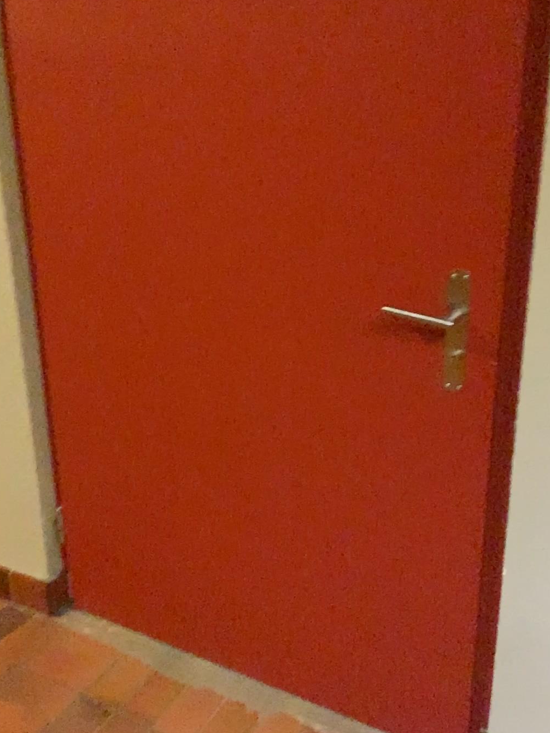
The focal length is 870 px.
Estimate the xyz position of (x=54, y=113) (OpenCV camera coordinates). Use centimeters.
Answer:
(-48, -55, 188)

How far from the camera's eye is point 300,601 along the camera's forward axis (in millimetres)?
1987

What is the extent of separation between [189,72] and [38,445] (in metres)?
1.06

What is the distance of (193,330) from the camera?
1880 mm

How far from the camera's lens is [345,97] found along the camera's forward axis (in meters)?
1.53

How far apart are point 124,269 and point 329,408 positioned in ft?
1.83

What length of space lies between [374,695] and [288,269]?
974 millimetres

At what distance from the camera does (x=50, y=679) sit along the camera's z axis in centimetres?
211

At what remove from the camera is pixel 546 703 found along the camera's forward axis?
170 centimetres

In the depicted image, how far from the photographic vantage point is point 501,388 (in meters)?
1.59

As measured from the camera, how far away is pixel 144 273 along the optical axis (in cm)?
189

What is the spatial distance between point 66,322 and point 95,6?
72 centimetres

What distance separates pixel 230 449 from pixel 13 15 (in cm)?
105

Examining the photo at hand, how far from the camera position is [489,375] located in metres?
1.58

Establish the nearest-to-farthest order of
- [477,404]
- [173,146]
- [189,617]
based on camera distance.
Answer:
[477,404] → [173,146] → [189,617]

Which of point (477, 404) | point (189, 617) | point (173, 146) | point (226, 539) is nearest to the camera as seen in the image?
point (477, 404)

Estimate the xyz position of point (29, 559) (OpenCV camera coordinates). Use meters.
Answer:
(-0.67, 0.53, 2.39)

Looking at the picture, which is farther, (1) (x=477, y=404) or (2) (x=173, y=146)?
(2) (x=173, y=146)

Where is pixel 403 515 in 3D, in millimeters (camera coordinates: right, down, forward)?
(258, 299, 1766)

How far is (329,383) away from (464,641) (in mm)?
594

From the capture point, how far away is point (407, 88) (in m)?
1.47

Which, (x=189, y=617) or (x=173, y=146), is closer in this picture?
(x=173, y=146)

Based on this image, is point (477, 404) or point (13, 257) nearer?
point (477, 404)
